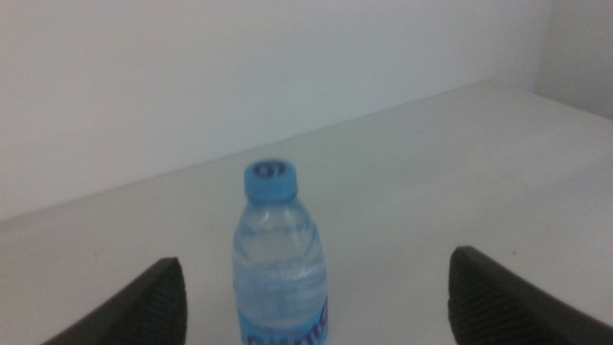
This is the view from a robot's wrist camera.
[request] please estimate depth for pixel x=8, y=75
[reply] 17.6 inches
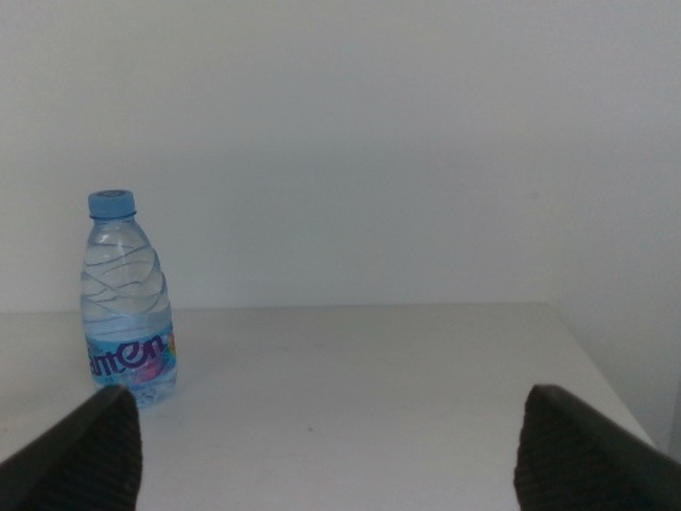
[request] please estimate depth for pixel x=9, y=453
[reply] 16.9 inches
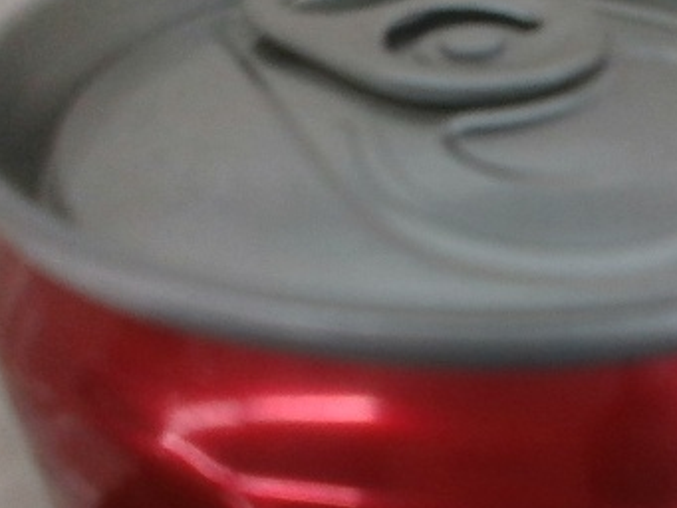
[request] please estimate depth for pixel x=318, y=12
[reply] 8.6 inches
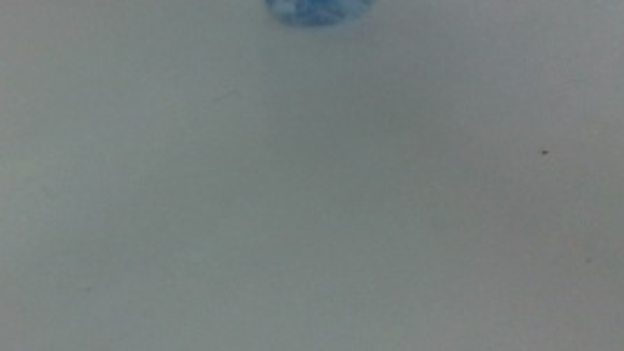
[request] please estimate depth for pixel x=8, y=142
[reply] 21.2 inches
